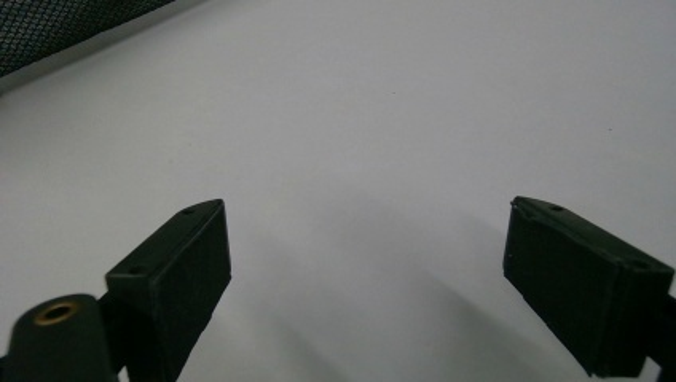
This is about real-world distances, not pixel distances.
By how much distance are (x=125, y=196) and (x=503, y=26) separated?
253mm

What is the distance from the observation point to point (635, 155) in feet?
0.513

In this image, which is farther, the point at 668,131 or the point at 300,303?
the point at 668,131

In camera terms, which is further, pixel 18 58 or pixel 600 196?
pixel 18 58

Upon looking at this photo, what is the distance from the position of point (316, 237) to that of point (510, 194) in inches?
3.34

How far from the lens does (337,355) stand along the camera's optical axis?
11.3 cm

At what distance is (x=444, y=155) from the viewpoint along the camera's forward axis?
164 mm

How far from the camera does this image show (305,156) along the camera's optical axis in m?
0.170

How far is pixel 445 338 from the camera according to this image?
114mm

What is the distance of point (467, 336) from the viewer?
0.114 meters

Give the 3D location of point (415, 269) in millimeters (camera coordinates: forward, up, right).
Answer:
(130, -30, 29)

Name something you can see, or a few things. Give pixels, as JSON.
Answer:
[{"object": "mesh", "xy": [64, 24]}]

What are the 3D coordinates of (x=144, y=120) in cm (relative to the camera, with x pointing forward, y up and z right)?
(19.7, 4.0, -11.0)

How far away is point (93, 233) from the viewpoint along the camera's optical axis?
5.89 inches

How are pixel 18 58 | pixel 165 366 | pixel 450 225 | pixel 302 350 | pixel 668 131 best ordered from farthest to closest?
pixel 18 58 > pixel 668 131 > pixel 450 225 > pixel 302 350 > pixel 165 366

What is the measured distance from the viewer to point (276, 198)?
0.509ft

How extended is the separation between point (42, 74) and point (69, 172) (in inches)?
4.55

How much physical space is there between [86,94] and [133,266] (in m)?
0.209
